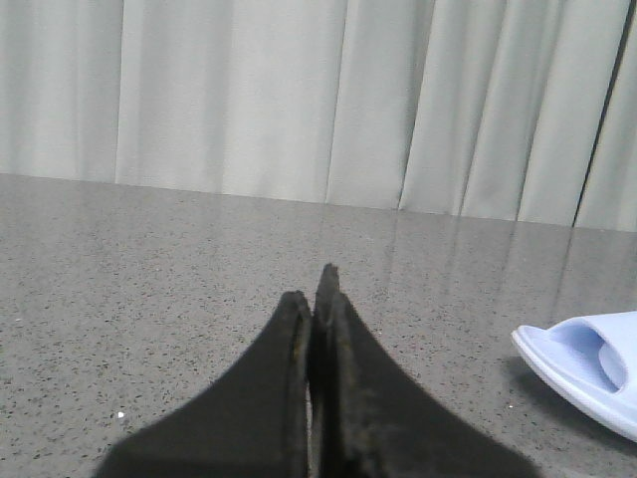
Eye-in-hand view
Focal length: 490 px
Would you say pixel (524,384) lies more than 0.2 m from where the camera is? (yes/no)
yes
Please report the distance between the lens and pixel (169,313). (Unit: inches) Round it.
about 15 in
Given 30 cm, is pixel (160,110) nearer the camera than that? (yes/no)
no
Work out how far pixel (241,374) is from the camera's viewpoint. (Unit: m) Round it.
about 0.08 m
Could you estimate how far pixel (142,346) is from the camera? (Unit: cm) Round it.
about 32 cm
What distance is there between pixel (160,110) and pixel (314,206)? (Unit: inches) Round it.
about 10 in
